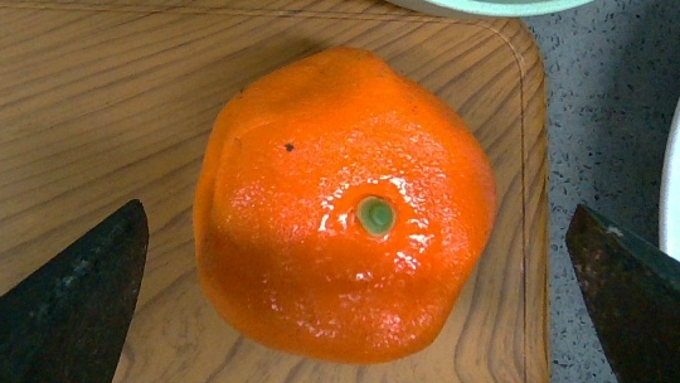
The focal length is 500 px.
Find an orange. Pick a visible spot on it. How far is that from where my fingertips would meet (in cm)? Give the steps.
Where the fingertips would meet: pixel (357, 220), depth ≈ 10.2 cm
Orange: pixel (345, 204), depth ≈ 9.8 cm
Ahead = object depth - fingertip depth = 9.8 - 10.2 = -0.4 cm
Right of the fingertips ≈ -0.3 cm
Down from the fingertips ≈ -0.4 cm
Straight-line distance = sqrt(ahead^2 + right^2 + down^2) = sqrt((-0.4)^2 + (-0.3)^2 + (-0.4)^2) = 0.6 cm
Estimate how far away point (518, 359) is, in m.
0.163
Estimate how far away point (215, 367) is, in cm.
14.5
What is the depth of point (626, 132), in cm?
18.4
